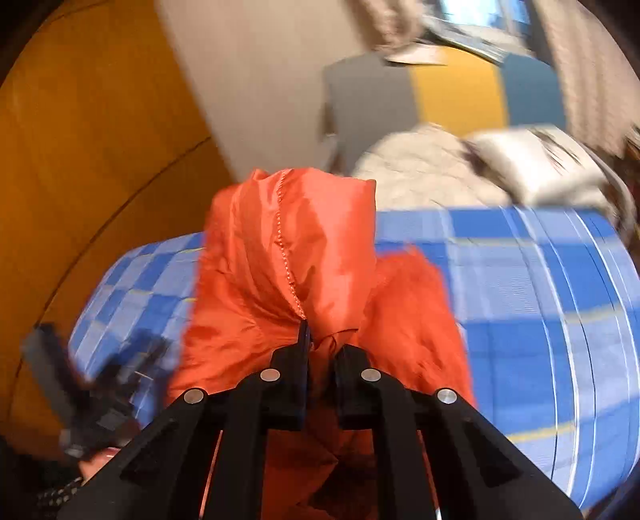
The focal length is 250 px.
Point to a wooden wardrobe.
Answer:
(80, 160)

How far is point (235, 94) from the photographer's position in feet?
4.019

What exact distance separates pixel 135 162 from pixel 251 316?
1.372 metres

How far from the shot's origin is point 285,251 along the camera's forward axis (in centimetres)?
13.8

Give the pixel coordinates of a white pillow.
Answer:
(532, 160)

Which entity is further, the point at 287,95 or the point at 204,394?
the point at 287,95

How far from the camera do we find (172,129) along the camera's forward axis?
1134 mm

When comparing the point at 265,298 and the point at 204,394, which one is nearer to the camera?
the point at 204,394

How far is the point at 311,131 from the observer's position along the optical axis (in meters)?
1.342

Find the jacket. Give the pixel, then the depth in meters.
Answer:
(292, 256), 0.137 meters

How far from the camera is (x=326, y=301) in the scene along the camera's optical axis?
0.407 ft

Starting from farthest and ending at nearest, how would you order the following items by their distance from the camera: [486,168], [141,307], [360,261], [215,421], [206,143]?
[206,143]
[486,168]
[141,307]
[360,261]
[215,421]

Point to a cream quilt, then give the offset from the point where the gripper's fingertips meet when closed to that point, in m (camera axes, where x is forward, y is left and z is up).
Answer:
[420,168], offset (0.637, -0.347, 0.381)

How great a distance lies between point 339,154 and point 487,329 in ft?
3.165

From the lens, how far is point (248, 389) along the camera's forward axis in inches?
2.88

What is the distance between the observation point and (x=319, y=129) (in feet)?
4.338

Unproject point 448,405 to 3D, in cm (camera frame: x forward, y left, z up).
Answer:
(6.3, -4.2, -4.5)

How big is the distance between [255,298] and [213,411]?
0.085m

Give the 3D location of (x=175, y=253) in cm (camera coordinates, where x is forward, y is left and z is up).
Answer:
(67.0, 45.0, 4.2)

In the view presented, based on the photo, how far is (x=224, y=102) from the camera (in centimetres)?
128.2

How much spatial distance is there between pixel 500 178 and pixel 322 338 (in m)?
0.802
